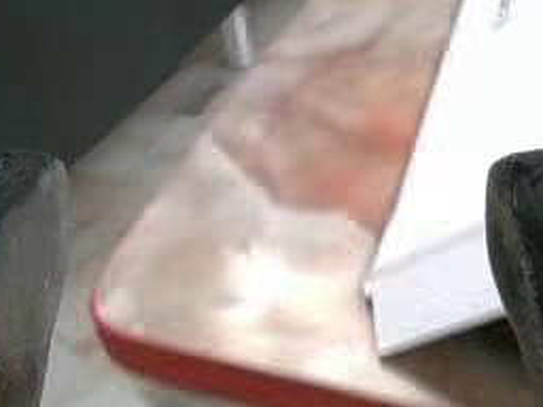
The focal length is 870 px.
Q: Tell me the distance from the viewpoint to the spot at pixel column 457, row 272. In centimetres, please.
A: 21.2cm
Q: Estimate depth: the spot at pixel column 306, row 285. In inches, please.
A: 9.5in
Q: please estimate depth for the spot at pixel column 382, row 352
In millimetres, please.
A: 212mm
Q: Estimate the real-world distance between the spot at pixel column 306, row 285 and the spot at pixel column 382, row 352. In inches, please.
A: 1.5in
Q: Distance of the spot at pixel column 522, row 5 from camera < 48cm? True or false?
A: True
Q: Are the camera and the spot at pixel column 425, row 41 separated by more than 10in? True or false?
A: True
